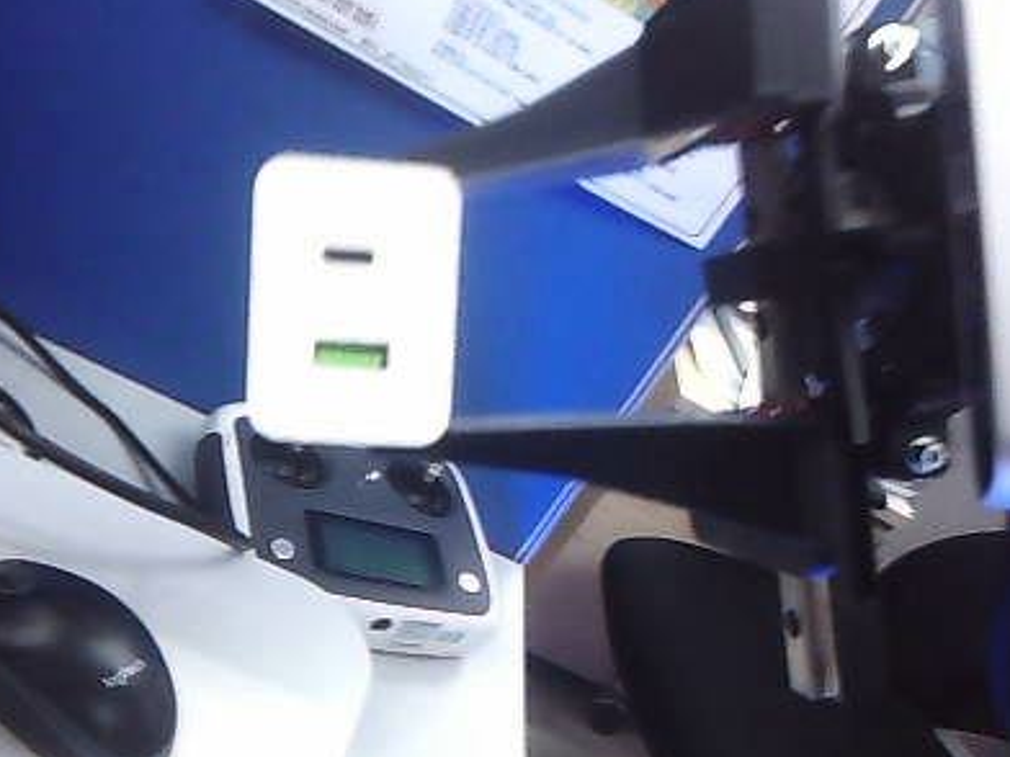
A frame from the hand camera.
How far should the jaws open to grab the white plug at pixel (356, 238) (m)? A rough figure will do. 0.03 metres
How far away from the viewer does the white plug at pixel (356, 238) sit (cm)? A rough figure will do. 18 centimetres
